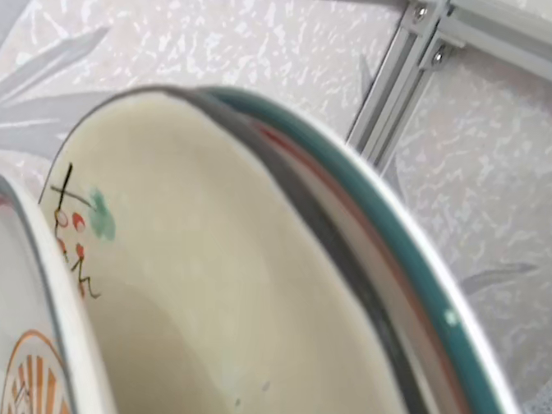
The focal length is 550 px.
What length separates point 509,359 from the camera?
1.767ft

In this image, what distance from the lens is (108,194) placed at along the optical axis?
130mm

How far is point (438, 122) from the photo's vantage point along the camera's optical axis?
0.580 m

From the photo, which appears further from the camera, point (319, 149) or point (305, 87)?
point (305, 87)

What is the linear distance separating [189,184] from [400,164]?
522mm

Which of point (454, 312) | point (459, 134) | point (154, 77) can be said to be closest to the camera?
point (454, 312)

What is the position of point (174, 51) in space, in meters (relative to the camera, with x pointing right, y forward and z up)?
(-0.081, 0.443, 0.111)

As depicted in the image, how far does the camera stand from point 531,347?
52.6 cm

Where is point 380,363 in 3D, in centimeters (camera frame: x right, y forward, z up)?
(1.2, 6.9, -1.8)

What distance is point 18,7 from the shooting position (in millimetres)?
350

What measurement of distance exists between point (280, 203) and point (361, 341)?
0.072 feet

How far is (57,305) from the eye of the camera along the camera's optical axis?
75 millimetres

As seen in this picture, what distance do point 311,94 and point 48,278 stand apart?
1.631 feet

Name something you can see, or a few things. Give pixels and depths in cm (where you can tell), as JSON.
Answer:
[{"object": "teal-rimmed plate", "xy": [476, 355], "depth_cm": 7.1}, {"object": "cream painted plate", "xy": [236, 407]}]

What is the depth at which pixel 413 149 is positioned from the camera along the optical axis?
600mm

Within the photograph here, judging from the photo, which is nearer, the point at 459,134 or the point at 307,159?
the point at 307,159

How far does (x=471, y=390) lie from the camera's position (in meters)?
0.068

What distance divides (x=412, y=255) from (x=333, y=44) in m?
0.487
